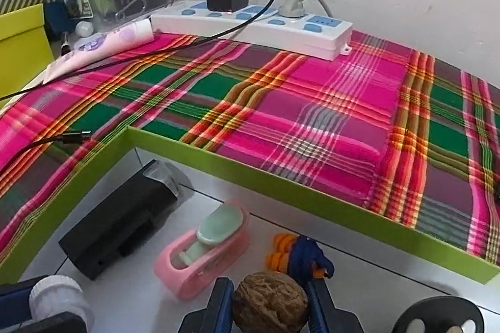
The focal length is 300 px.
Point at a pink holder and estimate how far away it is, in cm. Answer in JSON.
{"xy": [203, 258], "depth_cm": 12.5}
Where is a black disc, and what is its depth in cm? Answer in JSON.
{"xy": [438, 326], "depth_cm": 9.9}
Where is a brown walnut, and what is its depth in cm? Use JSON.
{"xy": [271, 314], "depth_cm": 10.3}
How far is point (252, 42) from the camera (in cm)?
29.2
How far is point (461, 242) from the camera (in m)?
0.15
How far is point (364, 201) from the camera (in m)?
0.17
